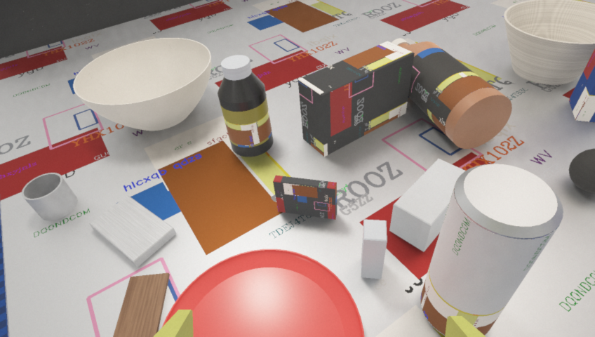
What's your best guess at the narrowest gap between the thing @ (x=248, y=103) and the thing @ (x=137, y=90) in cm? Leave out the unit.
5
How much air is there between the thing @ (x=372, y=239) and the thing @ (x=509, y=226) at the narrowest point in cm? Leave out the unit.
3
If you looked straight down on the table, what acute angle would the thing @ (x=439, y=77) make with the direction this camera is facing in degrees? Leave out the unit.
12
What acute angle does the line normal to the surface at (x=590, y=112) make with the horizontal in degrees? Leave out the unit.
0
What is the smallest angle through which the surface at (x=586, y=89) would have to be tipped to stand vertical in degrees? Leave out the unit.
0
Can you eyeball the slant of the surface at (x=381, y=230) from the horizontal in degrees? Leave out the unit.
0
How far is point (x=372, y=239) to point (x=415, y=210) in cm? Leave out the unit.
6
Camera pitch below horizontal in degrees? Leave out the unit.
43
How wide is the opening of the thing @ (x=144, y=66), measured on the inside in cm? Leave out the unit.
17
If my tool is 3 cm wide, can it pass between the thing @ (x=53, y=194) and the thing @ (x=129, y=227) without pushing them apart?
Yes
